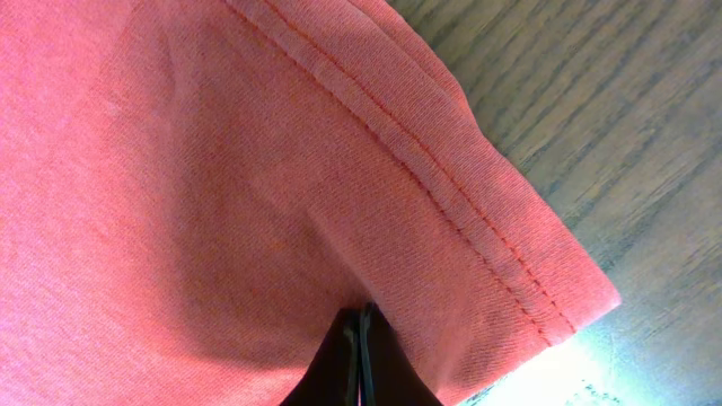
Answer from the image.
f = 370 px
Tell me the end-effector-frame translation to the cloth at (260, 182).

0.9 in to the left, then 1.5 in up, then 0.5 in forward

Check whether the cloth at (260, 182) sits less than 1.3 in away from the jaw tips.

no

